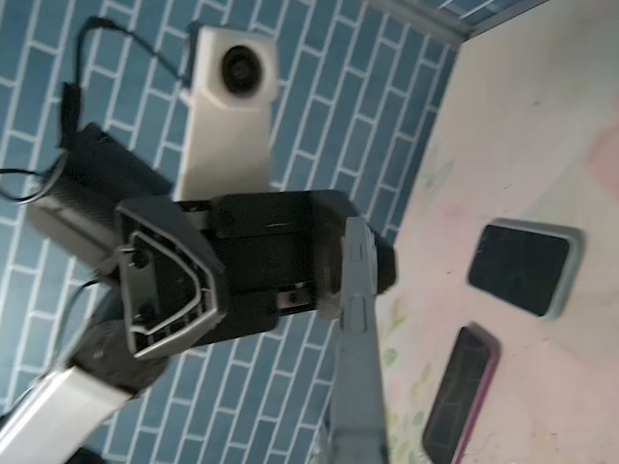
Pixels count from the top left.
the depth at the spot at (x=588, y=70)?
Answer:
408 mm.
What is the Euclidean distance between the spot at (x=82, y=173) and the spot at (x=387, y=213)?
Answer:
635 mm.
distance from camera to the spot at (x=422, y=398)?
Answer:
535 mm.
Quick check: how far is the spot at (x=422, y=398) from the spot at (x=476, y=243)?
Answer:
194 mm.
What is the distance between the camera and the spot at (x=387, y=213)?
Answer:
820 mm.
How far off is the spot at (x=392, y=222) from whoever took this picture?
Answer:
820 mm.
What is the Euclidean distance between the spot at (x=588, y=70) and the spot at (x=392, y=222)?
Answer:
446 mm.
